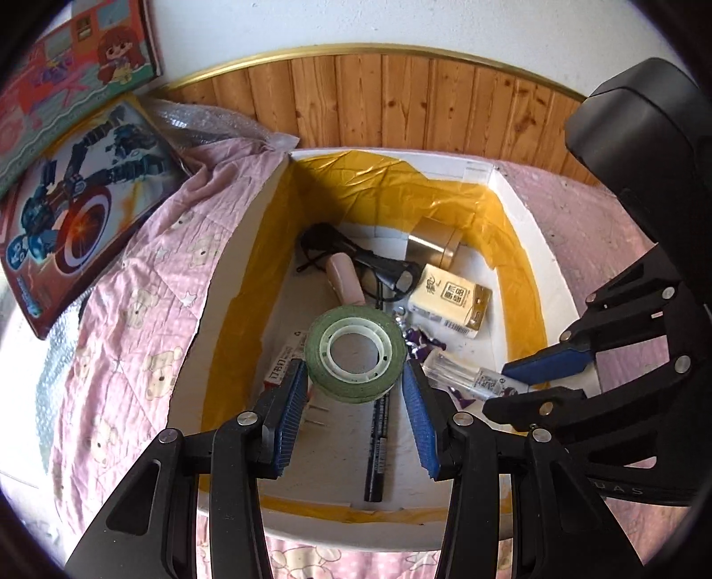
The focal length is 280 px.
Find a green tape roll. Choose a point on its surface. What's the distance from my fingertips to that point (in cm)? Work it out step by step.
Where the fingertips would meet: pixel (351, 366), depth ≈ 13.1 cm
Green tape roll: pixel (354, 389), depth ≈ 11.4 cm
Ahead = object depth − fingertip depth = 11.4 − 13.1 = -1.7 cm
Right of the fingertips ≈ 0.1 cm
Down from the fingertips ≈ 0.6 cm
Distance = √(ahead² + right² + down²) = √((-1.7)² + 0.1² + 0.6²) = 1.8 cm
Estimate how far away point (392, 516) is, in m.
0.127
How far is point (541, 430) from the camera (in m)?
0.062
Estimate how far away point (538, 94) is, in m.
0.356
